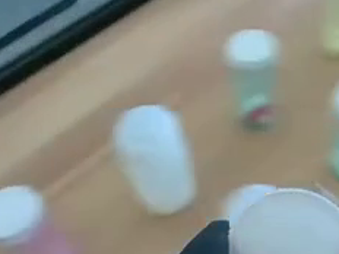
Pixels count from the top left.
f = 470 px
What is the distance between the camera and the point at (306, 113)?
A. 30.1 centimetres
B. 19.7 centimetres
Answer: A
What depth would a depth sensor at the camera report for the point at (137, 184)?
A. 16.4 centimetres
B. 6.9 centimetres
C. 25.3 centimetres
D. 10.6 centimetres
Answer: C
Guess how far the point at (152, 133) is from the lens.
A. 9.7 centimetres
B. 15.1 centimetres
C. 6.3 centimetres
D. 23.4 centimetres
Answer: D
